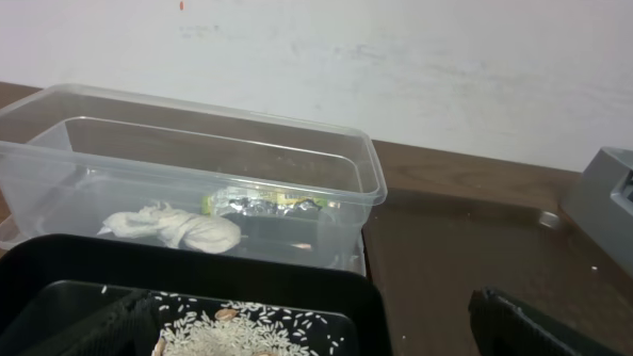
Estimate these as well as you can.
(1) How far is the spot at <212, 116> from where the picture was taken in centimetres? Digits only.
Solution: 36.7
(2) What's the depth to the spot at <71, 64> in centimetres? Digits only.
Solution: 54.2
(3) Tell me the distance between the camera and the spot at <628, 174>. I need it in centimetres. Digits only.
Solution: 42.9
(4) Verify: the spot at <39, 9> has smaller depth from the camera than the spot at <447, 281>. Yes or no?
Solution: no
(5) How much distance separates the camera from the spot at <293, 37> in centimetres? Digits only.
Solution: 52.8
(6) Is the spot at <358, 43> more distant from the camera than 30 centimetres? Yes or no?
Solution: yes
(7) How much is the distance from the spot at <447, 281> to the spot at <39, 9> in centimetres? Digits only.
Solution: 66.0
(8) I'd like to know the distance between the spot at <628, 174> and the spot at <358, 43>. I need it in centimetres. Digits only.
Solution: 39.4
